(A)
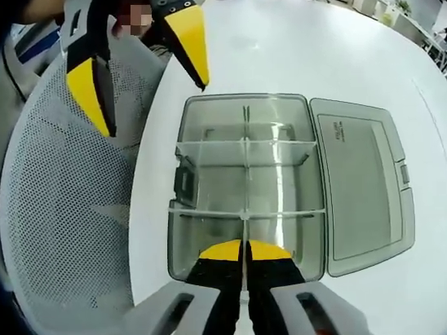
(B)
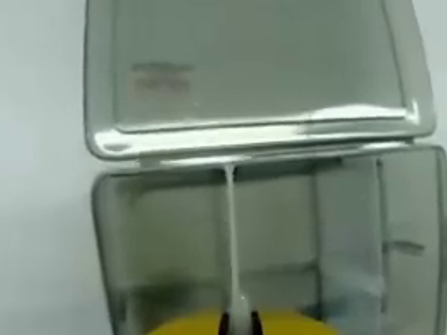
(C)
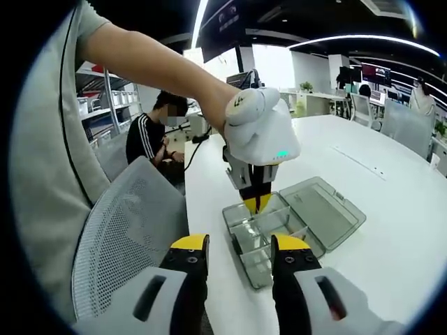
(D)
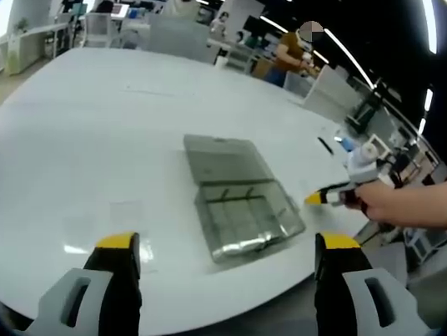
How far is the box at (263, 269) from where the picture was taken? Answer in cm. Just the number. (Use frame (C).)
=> 20
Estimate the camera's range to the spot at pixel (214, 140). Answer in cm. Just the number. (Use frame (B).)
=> 14
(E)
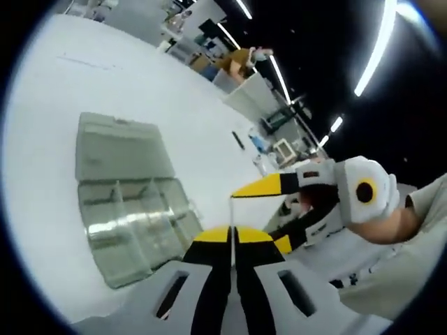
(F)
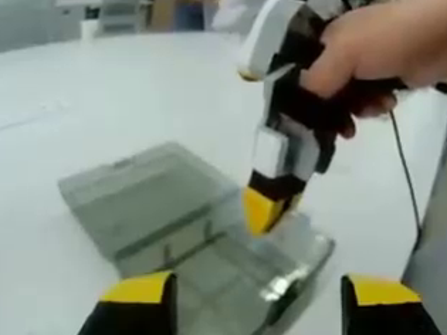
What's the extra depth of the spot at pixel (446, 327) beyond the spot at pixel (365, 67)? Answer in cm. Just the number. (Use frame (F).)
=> 3
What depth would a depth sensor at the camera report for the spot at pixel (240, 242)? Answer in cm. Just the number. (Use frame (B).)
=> 17
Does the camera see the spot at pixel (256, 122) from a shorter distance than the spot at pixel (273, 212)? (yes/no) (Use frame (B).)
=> yes
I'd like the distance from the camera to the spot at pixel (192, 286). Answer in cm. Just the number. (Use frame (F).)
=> 26
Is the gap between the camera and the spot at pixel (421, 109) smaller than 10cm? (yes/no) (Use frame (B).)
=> no
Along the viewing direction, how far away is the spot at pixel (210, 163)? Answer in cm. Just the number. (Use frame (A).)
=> 17
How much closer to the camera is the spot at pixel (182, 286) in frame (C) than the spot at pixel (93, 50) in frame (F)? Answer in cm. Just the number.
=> 83
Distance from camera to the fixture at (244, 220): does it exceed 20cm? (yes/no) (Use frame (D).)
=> yes
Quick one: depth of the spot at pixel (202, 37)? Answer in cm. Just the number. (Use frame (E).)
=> 258
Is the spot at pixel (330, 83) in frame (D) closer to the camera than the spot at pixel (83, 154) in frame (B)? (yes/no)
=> no
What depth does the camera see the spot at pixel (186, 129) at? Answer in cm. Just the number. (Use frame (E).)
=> 44
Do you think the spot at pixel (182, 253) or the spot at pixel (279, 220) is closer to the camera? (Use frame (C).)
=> spot at pixel (182, 253)
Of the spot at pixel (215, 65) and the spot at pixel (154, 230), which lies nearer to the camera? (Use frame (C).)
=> spot at pixel (154, 230)
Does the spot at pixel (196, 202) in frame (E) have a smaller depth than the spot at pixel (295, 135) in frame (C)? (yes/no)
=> no
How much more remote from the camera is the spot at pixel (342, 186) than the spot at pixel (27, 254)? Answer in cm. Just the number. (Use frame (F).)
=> 18
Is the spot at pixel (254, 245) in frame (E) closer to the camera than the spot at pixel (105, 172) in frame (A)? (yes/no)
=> yes
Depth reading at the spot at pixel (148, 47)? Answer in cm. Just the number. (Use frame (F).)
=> 98
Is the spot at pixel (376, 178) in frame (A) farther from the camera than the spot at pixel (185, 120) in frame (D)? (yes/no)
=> no
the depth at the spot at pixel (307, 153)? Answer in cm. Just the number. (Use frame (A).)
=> 14
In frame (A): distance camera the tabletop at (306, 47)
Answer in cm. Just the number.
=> 23
